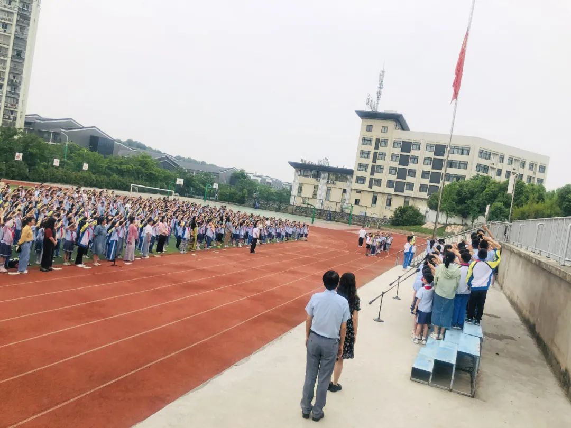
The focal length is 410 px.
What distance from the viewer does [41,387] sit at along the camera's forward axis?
558 centimetres

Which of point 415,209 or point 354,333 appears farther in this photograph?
point 415,209

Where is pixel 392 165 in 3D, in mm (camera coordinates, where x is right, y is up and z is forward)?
(16743, 7686, 64875)

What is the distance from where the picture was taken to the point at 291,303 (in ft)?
39.2

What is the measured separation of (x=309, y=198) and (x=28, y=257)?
185 feet

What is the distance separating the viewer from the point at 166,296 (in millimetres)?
10797

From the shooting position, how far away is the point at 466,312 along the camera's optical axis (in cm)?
868

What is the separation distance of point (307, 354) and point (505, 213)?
40.6 meters

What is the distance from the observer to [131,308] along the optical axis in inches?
373

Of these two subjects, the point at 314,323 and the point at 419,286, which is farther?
the point at 419,286

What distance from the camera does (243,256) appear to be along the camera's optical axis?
19922mm

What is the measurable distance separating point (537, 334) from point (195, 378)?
7608 mm

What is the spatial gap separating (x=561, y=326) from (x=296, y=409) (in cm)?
525

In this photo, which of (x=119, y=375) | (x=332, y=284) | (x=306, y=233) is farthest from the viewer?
(x=306, y=233)

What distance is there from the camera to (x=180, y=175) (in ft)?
212

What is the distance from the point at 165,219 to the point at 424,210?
2031 inches

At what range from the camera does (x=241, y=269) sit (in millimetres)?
16062

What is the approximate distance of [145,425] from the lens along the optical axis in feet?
15.7

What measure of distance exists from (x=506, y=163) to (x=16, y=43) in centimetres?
7802

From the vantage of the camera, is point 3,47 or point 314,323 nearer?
point 314,323

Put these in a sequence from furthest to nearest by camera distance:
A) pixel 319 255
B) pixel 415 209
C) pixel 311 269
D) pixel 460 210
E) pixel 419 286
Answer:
pixel 415 209 → pixel 460 210 → pixel 319 255 → pixel 311 269 → pixel 419 286

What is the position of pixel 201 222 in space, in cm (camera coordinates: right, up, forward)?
(-425, -44, 2081)

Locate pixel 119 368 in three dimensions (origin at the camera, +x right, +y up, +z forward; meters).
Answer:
(-2.60, -2.41, 6.45)
